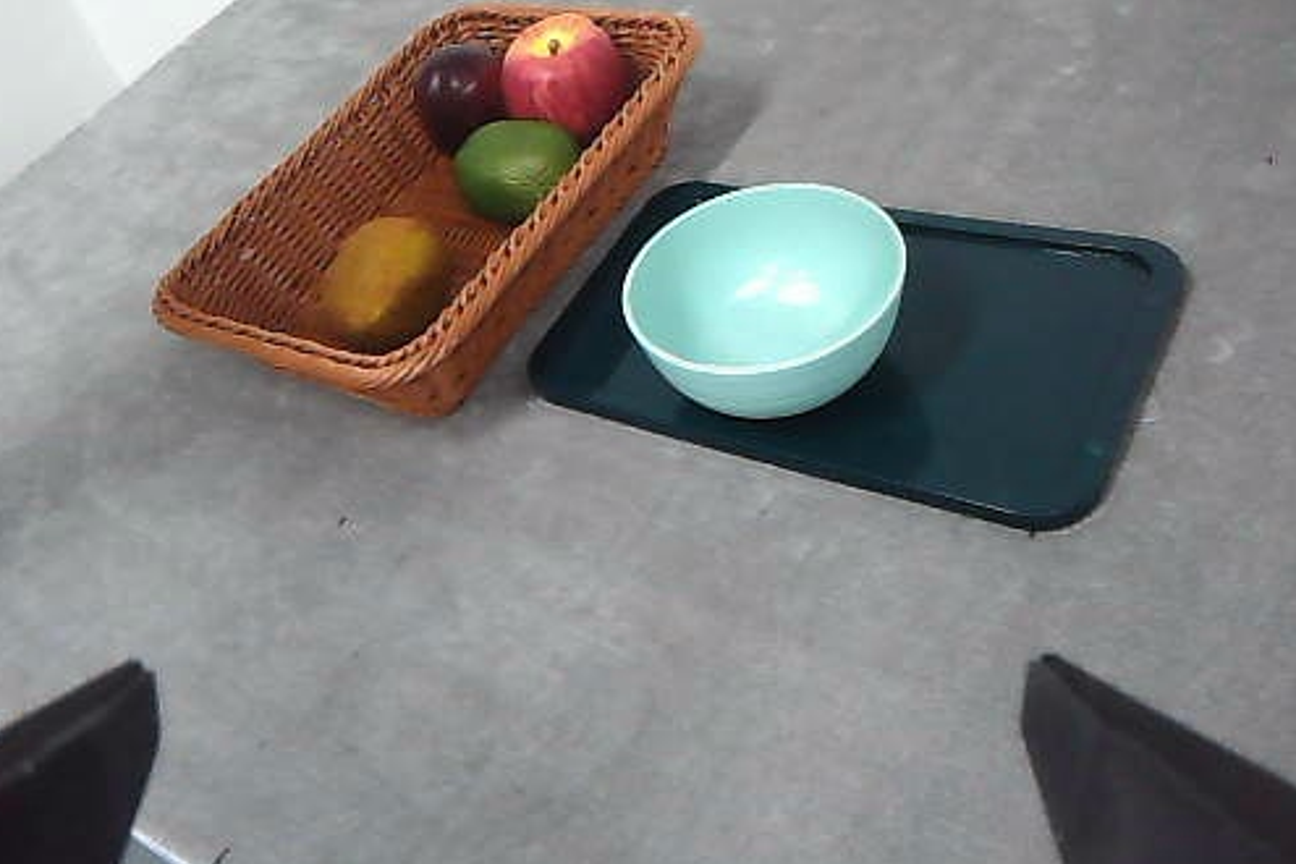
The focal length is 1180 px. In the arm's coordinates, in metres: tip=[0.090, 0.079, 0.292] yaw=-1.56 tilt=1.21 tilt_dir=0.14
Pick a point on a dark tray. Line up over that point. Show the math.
Dark tray: pixel (1043, 378)
Spot straight below the gripper: below the picture
Error right in the picture ≈ 0.110 m
Error up in the picture ≈ 0.299 m
Picture right, in the arm's axes = (cos(yaw), sin(yaw)) = (cos(-1.56), sin(-1.56)) = (0.011, -1.000)
Picture up, in the arm's axes = (-sin(yaw), cos(yaw)) = (1.000, 0.011)
Move = error right × picture right + error up × picture up = 0.110 × (0.011, -1.000) + 0.299 × (1.000, 0.011) = (0.300, -0.107) m
Goal = tip + move = (0.090, 0.079) + (0.300, -0.107) = (0.390, -0.028) m
Length of the move = √(0.300² + (-0.107)²) = 0.319 m
Lined up before moving (within 0.02 m)? 0.319 ≥ 0.02, so no
